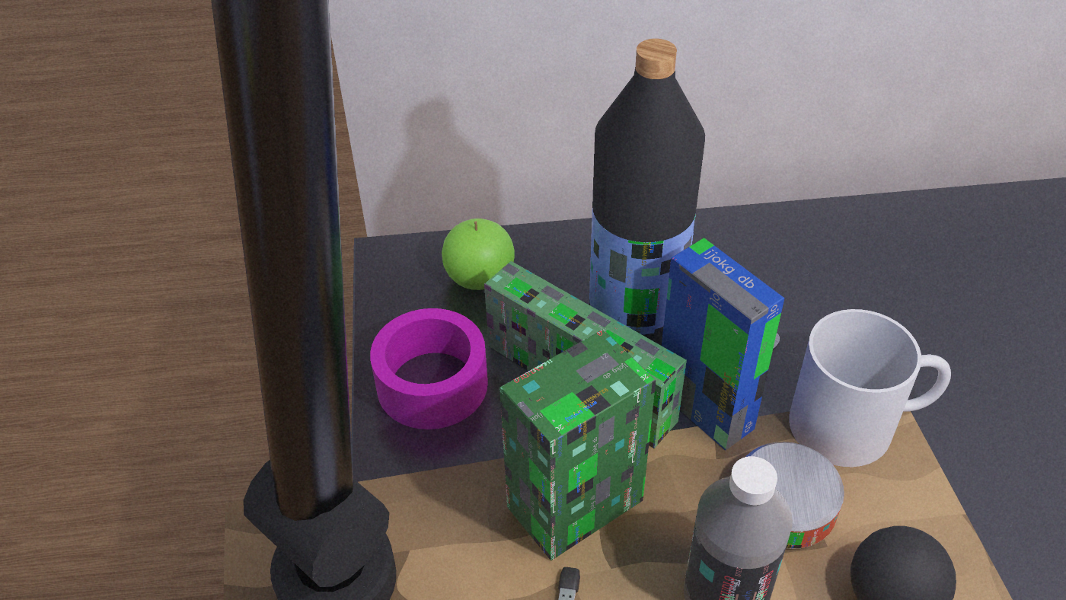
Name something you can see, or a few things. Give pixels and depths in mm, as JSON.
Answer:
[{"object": "ball", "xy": [902, 566], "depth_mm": 753}]

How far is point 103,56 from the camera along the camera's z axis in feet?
8.059

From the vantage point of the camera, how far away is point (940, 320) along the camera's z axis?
3.313 feet

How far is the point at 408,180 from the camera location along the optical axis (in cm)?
131.4

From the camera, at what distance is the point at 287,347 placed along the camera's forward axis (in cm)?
61.5

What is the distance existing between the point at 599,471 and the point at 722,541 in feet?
0.382

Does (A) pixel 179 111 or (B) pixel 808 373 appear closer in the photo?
(B) pixel 808 373

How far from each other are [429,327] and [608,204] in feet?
0.711

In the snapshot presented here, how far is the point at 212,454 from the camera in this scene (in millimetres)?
1678

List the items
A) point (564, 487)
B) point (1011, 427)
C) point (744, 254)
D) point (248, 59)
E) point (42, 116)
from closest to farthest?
point (248, 59)
point (564, 487)
point (1011, 427)
point (744, 254)
point (42, 116)

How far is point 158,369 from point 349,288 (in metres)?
0.359

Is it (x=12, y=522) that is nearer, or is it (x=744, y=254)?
(x=744, y=254)

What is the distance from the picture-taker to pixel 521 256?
1080 millimetres

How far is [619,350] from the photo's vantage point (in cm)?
77.9

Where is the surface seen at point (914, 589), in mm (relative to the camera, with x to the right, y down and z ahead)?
(271, 206, 748)

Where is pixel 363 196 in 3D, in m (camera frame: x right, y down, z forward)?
(-0.213, -0.130, 1.325)

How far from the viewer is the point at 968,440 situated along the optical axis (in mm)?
914

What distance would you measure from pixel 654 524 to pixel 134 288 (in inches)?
54.05
